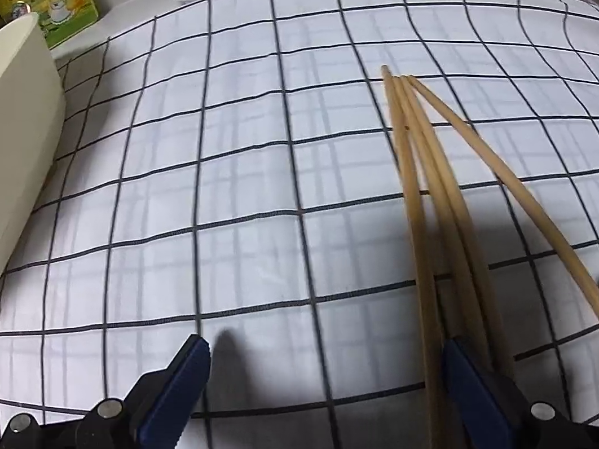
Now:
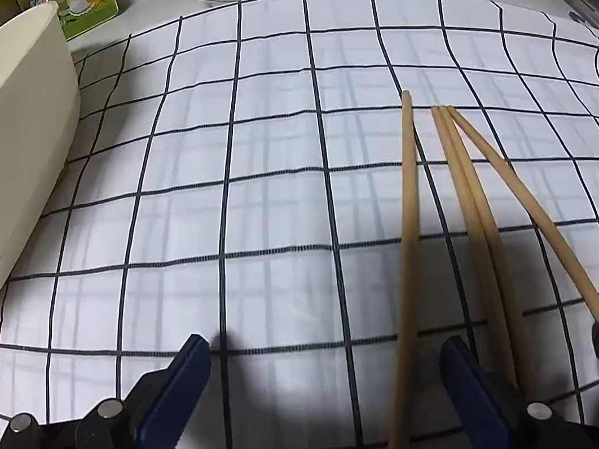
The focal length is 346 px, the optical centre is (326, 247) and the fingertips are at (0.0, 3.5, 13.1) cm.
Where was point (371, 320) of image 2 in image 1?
[335, 277]
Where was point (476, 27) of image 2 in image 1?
[439, 1]
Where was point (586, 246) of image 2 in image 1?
[556, 200]
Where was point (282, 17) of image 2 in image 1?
[249, 8]
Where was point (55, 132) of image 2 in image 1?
[40, 135]
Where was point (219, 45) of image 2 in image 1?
[191, 39]
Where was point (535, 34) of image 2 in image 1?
[499, 4]
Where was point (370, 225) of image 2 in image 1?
[332, 189]
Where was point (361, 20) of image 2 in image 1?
[324, 4]
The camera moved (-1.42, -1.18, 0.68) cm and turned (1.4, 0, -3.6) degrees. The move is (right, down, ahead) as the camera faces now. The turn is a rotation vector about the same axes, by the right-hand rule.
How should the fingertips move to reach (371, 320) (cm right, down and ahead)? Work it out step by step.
In image 1: (335, 277)
Lens distortion: small
Without the rotation = (335, 277) rotated by (-1.4, 0, 3.6) degrees = (333, 286)
Parallax in x = 333 - 371 = -38 px
Pixels from centre = 333 - 326 = 7 px
Depth = (focal length · move right - pixels from centre · move ahead) / parallax = (346 · (-1.42) - 7 · 0.68) / (-38) = (-491.32 - 4.76) / (-38) = -496.08 / (-38) = 13.1 cm
Right of the camera = (x - centre x) · depth / focal length = (371 - 326) · 13.1 / 346 = 1.7 cm
Down from the camera = (y - centre y) · depth / focal length = (320 - 247) · 13.1 / 346 = 2.8 cm
From the fingertips = (right, down, depth) - fingertips = (1.7, 2.8, 13.1) - (0.0, 3.5, 13.1) = (1.7, -0.7, 0.0) cm
Is that point where the fingertips would close? yes
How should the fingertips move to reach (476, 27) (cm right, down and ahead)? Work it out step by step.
In image 1: (439, 1)
Lens distortion: too large to triangulate
Depth ≈ 19.3 cm
Right of the camera ≈ 10.7 cm
Down from the camera ≈ -15.7 cm
From the fingertips = (right, down, depth) - fingertips = (10.7, -15.7, 19.3) - (0.0, 3.5, 13.1) = (10.7, -19.2, 6.2) cm
Is that point where the fingertips would close? no
